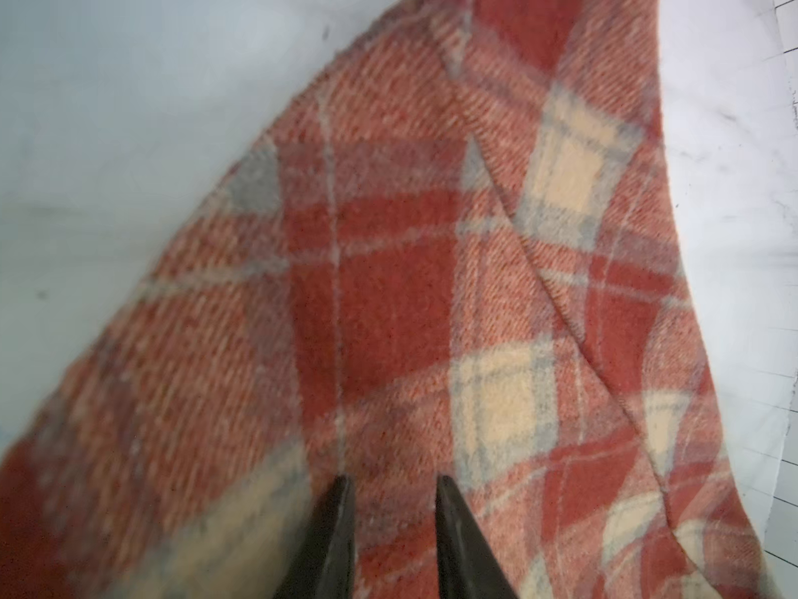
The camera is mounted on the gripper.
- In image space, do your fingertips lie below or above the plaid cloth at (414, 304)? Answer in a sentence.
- The fingertips appear below the plaid cloth at (414, 304) in the photo.
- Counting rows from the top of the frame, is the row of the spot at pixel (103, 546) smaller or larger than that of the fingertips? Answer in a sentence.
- The row number is larger for the spot at pixel (103, 546).
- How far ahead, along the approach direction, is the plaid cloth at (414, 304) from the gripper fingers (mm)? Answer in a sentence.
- The forward offset of the plaid cloth from the gripper's fingertips along the approach axis is 27 mm.
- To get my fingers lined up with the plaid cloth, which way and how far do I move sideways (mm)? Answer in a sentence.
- The left/right gap between the gripper fingers and the plaid cloth measures 10 mm to the right.
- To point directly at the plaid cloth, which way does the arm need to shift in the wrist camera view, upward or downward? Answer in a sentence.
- Aiming the end effector at the plaid cloth requires, in the camera image, a move up.
